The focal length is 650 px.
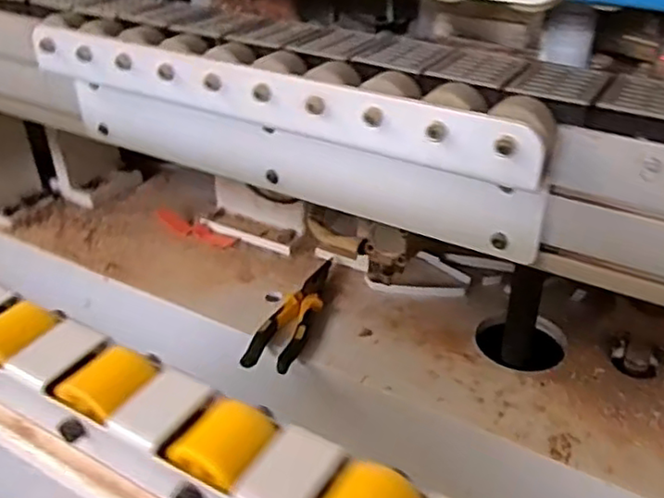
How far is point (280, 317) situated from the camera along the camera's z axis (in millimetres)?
724

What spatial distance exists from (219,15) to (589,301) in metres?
0.503

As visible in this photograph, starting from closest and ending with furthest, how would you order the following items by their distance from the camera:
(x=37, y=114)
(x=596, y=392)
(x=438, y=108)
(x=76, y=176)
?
(x=438, y=108)
(x=596, y=392)
(x=37, y=114)
(x=76, y=176)

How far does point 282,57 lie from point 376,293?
1.120ft

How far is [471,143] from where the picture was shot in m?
0.439

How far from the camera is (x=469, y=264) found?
816mm

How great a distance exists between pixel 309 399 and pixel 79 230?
45.7 cm

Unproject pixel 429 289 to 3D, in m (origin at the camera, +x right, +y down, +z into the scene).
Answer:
(0.117, 0.048, 0.774)

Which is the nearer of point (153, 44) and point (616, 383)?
point (153, 44)

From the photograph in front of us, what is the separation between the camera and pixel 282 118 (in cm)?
52.1

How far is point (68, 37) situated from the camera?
605 millimetres

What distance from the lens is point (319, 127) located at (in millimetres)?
497

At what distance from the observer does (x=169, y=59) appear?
559mm

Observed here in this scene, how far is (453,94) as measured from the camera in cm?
45.9

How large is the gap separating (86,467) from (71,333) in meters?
0.048

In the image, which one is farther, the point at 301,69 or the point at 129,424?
the point at 301,69

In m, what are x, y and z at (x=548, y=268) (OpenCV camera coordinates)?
(0.169, 0.016, 0.499)

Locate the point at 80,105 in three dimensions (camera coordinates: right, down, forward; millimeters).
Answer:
(-268, -154, 716)

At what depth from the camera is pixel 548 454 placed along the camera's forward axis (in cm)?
57.6

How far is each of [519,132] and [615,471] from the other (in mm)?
328

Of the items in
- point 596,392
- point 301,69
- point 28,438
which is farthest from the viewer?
point 596,392

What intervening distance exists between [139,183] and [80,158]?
9.1 cm
